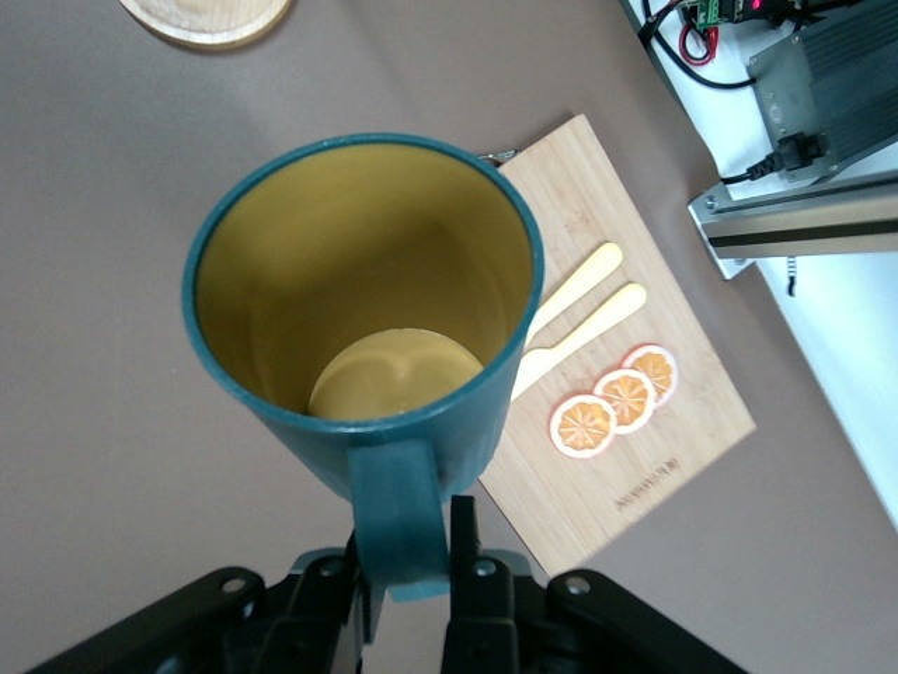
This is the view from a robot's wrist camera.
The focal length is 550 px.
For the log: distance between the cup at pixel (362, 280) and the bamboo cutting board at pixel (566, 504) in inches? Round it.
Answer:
The 3D distance between the cup at pixel (362, 280) and the bamboo cutting board at pixel (566, 504) comes to 14 inches.
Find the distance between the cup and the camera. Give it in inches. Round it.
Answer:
The camera is separated from the cup by 7 inches.
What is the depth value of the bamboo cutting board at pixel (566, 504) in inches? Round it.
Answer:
The bamboo cutting board at pixel (566, 504) has a depth from the camera of 19 inches.
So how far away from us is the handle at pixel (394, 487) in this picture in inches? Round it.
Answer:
From where the picture was taken, the handle at pixel (394, 487) is about 4 inches away.
